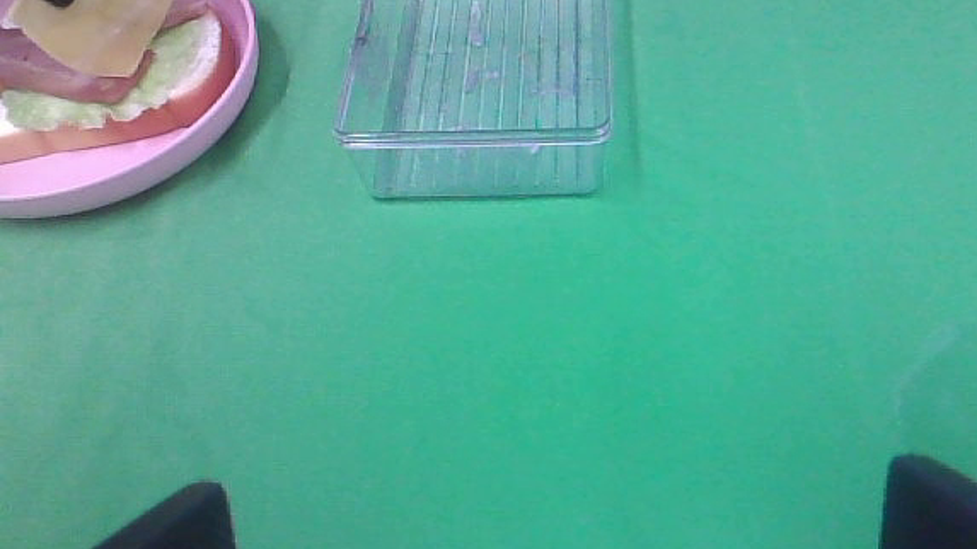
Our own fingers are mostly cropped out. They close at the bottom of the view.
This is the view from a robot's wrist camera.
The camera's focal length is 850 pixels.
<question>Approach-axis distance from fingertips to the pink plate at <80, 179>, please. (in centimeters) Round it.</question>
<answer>Approximately 35 centimeters</answer>
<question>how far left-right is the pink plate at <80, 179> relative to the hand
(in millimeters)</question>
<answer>Left: 235 millimeters</answer>
